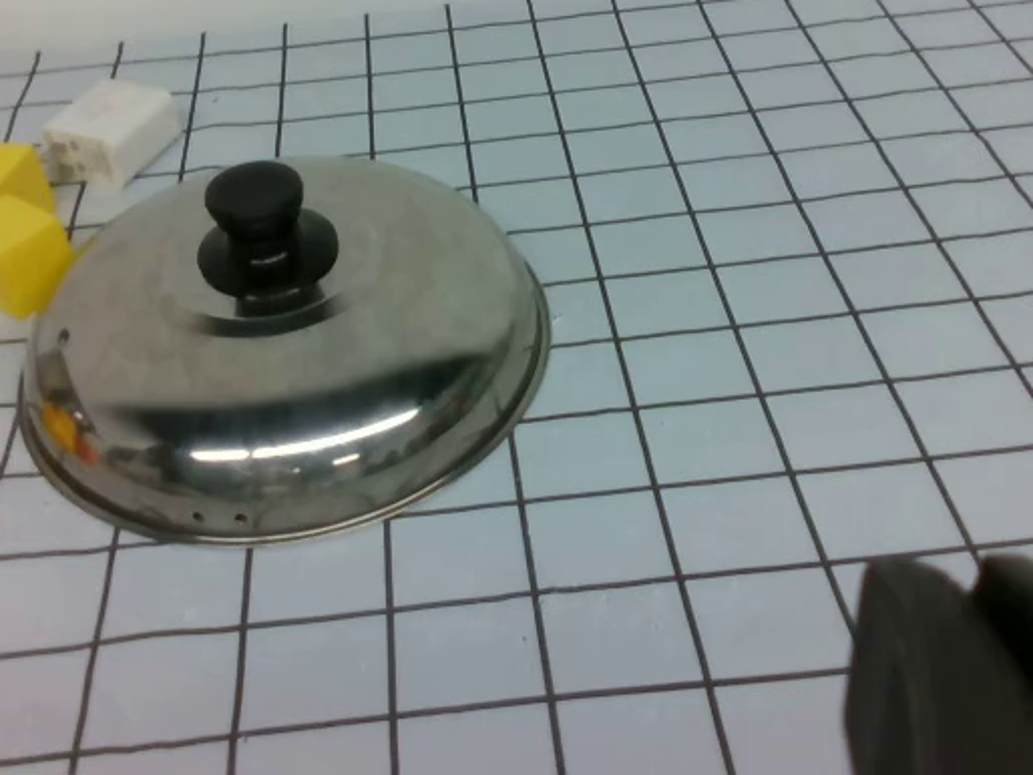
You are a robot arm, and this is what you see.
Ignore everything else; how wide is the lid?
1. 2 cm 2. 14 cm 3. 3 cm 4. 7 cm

2

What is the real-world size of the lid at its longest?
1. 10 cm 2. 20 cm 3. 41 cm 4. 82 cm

2

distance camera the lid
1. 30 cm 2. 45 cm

2

